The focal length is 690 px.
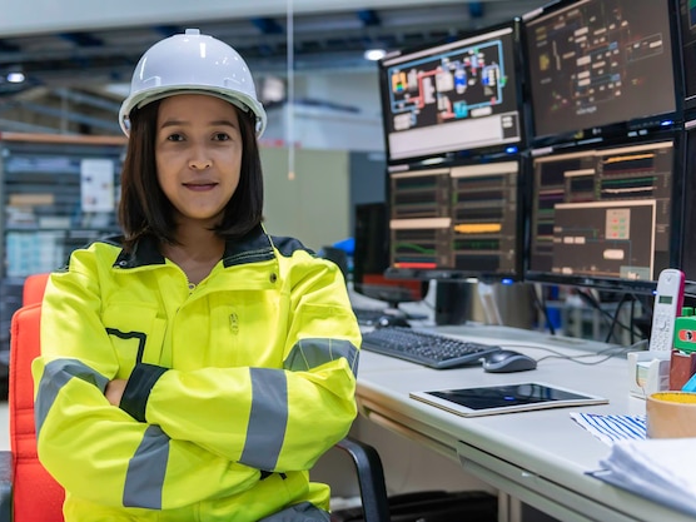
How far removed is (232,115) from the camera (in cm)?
132

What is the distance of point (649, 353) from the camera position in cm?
132

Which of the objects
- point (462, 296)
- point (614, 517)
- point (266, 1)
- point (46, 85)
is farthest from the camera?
point (46, 85)

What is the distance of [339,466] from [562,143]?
1352mm

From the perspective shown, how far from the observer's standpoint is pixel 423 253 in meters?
2.36

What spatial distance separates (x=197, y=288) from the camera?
4.10ft

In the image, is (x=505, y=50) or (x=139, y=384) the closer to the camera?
(x=139, y=384)

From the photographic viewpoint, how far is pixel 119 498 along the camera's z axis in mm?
1065

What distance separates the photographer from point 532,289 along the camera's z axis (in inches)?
98.0

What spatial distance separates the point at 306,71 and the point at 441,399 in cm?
499

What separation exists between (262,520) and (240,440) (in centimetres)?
18

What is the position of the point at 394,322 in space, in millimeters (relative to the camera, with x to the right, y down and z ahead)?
(158, 206, 2322)

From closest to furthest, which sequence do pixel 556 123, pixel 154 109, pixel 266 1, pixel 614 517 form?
pixel 614 517 → pixel 154 109 → pixel 556 123 → pixel 266 1

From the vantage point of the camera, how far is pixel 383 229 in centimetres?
284

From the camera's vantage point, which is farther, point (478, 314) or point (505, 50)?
point (478, 314)

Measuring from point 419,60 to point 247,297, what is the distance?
1.32m

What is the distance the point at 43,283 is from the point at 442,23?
12.1 feet

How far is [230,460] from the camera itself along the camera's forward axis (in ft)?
3.63

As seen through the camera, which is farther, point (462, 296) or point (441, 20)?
point (441, 20)

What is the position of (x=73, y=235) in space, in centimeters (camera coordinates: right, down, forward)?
(-204, -19, 510)

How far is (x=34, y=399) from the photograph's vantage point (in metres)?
1.21

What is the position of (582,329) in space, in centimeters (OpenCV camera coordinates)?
(175, 51, 518)

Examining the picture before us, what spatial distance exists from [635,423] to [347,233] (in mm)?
3470
